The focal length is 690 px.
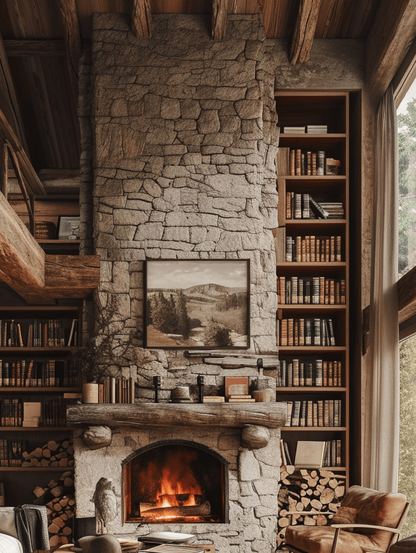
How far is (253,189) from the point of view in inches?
252

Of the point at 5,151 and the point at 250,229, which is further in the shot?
the point at 250,229

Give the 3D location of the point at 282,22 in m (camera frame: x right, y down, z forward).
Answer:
(0.70, -2.42, 6.74)

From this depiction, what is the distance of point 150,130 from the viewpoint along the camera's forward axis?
6.43 m

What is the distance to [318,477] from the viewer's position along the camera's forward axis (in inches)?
251

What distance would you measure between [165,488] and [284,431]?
52.8 inches

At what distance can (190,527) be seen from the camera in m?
5.82

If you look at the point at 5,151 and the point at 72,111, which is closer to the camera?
the point at 5,151

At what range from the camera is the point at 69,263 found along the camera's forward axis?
5928mm

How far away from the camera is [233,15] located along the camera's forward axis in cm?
664

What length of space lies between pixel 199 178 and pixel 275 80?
127 cm

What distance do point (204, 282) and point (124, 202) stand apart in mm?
1032

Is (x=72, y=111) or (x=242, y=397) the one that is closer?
(x=242, y=397)

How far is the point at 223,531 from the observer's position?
19.1ft

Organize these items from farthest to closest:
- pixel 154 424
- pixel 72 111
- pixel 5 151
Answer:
pixel 72 111, pixel 154 424, pixel 5 151

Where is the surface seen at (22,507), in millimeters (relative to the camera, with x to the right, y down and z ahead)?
(-1449, 1803, 5185)

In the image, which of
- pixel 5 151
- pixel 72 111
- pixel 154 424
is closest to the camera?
pixel 5 151

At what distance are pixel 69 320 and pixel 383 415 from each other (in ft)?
10.5

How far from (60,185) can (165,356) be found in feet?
8.71

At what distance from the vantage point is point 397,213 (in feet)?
19.7

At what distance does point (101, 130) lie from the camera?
20.9 ft

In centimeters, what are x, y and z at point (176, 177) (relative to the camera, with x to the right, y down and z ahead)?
(-30, -91, 638)

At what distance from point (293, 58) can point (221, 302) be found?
245 cm
